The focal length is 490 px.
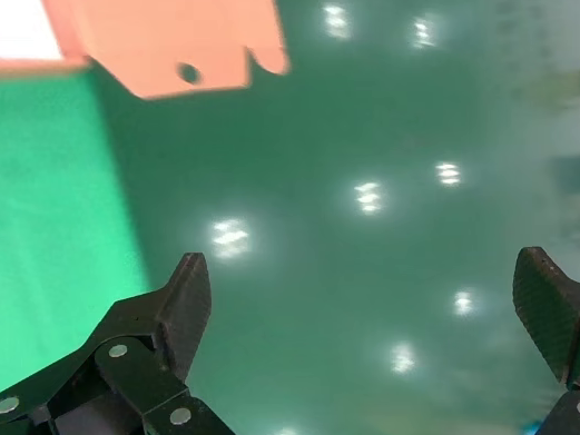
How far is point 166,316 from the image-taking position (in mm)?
117

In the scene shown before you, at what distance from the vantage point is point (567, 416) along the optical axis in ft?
0.24

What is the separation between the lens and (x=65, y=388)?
0.10 meters

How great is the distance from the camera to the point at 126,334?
11.0 cm

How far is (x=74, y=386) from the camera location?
0.320ft

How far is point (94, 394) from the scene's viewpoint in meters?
0.10

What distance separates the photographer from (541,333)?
0.13 m
